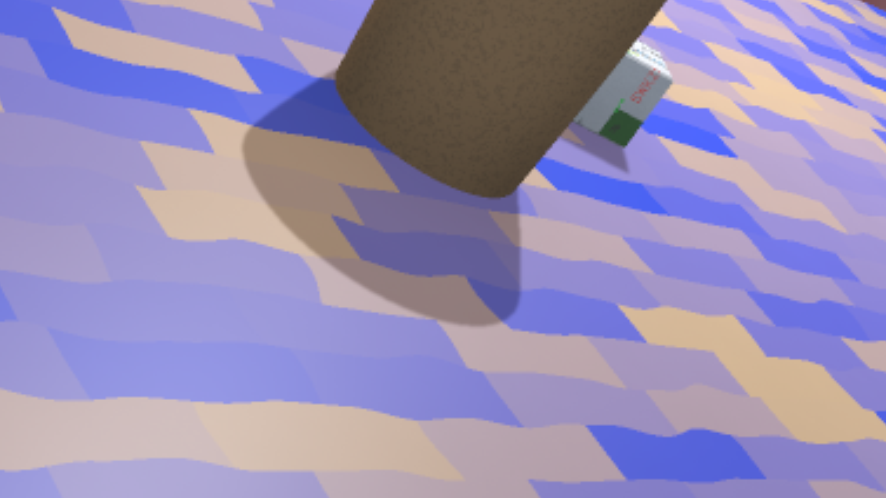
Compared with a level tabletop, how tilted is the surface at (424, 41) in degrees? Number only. 87
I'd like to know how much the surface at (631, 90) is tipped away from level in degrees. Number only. 90
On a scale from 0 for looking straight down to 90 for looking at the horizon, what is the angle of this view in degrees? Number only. 66
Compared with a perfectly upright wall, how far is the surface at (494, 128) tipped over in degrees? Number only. 4
